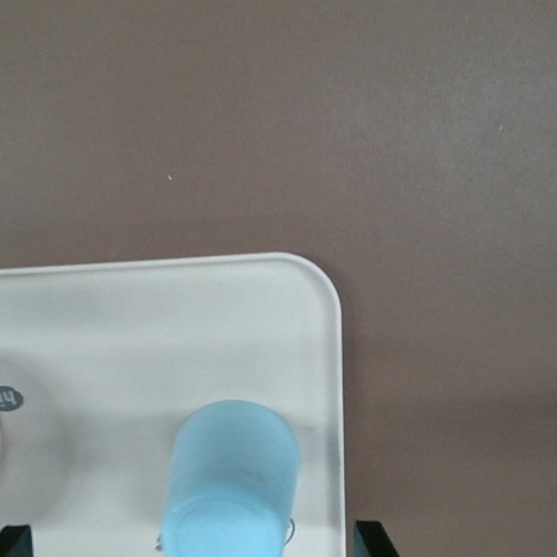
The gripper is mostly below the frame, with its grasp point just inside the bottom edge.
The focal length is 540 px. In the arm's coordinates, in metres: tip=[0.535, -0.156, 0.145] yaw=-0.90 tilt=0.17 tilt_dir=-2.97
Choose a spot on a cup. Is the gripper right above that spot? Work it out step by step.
Cup: at (229, 499)
Where the gripper would land: (232, 376)
Error right in the picture ~ 0.005 m
Error up in the picture ~ -0.024 m
Picture right, in the arm's axes = (cos(yaw), sin(yaw)) = (cos(-0.90), sin(-0.90)) = (0.622, -0.783)
Picture up, in the arm's axes = (-sin(yaw), cos(yaw)) = (0.783, 0.622)
Move = error right * picture right + error up * picture up = 0.005 * (0.622, -0.783) + (-0.024) * (0.783, 0.622) = (-0.016, -0.019) m
New position = tip + move = (0.535, -0.156) + (-0.016, -0.019) = (0.519, -0.175) m
Distance to move = sqrt((-0.016)**2 + (-0.019)**2) = 0.025 m
Lined up (within 0.02 m)? 0.025 >= 0.02, so no
